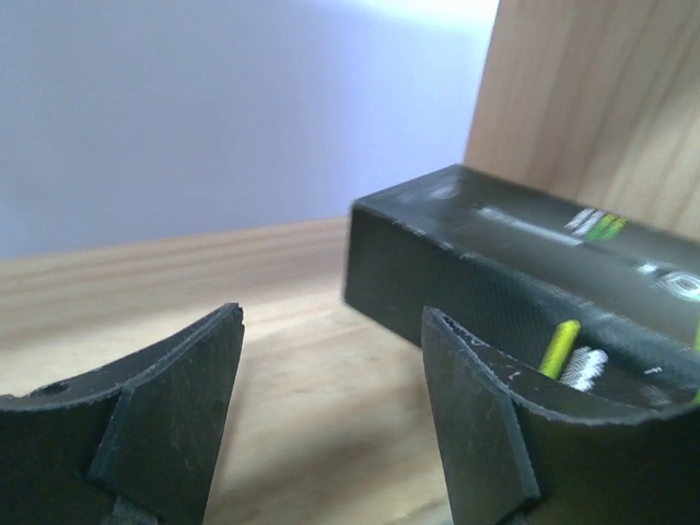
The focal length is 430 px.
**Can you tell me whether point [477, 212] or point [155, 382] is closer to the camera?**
Point [155, 382].

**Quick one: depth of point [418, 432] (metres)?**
~0.153 m.

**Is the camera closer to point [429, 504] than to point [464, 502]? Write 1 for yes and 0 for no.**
0

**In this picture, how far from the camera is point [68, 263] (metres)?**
~0.223 m.

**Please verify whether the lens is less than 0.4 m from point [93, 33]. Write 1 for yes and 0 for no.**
1

